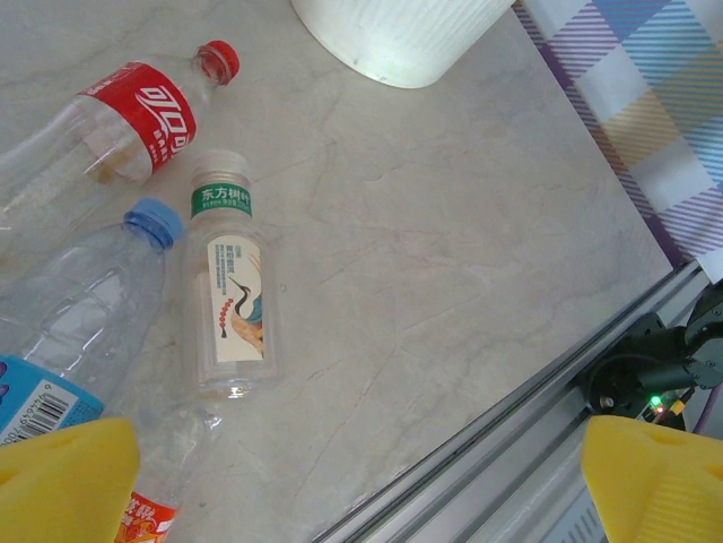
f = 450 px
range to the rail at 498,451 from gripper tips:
33 centimetres
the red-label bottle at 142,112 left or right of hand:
Left
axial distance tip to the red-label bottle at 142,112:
22 centimetres
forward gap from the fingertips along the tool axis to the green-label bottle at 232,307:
15 centimetres
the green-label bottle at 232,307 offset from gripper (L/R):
7 centimetres to the left
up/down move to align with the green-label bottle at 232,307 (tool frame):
5 centimetres down
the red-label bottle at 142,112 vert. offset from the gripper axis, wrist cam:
4 centimetres up
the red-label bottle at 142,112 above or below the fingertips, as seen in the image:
Above
